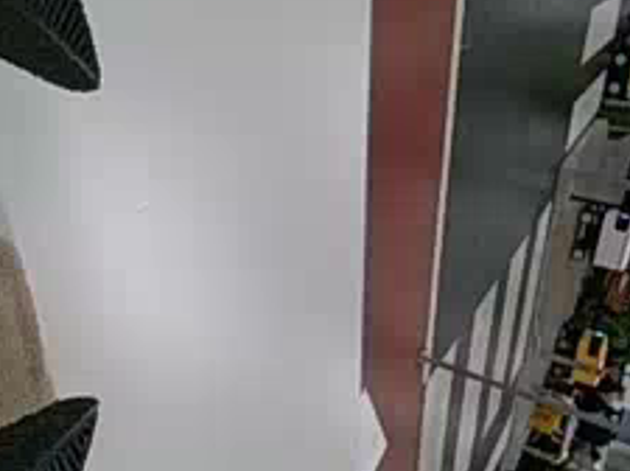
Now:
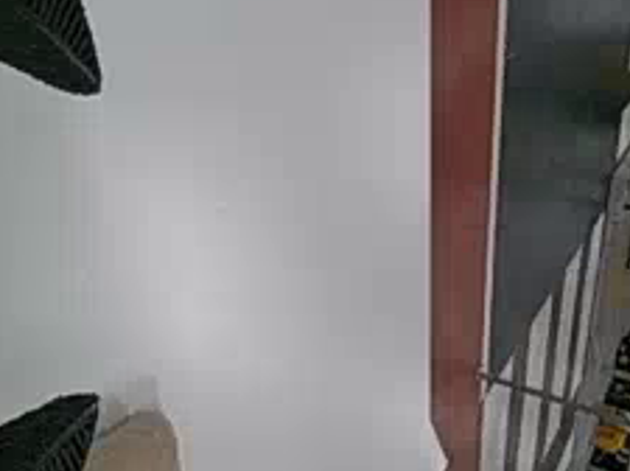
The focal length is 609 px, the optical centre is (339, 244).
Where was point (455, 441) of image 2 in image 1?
[396, 422]
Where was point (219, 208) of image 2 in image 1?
[132, 211]
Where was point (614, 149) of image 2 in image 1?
[564, 141]
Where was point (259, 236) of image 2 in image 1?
[176, 239]
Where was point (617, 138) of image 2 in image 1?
[567, 130]
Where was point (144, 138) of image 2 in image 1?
[45, 139]
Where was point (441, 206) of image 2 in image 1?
[391, 191]
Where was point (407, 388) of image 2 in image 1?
[336, 384]
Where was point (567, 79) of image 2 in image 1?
[521, 70]
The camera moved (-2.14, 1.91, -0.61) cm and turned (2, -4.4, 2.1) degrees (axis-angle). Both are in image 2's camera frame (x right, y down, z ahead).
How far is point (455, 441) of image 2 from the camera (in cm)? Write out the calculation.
In image 1: (396, 422)
Lens distortion: small
Corrected for the turn = (396, 422) rotated by (-2, 4.4, -2.1) degrees = (452, 444)
Disparity in x = 452 - 455 = -3 px, too small to triangulate
Depth ≈ 362.3 cm
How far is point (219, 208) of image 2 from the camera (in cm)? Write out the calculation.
In image 1: (132, 211)
Lens distortion: small
Corrected for the turn = (132, 211) rotated by (-2, 4.4, -2.1) degrees = (182, 239)
Disparity in x = 182 - 219 = -37 px
Pixels from centre = 182 - 339 = -157 px
Depth = (focal length * move right - pixels from centre * move ahead) / disparity = (609 * (-2.14) - (-157) * (-0.61)) / (-37) = (-1303.26 - 95.77) / (-37) = -1399.03 / (-37) = 37.8 cm
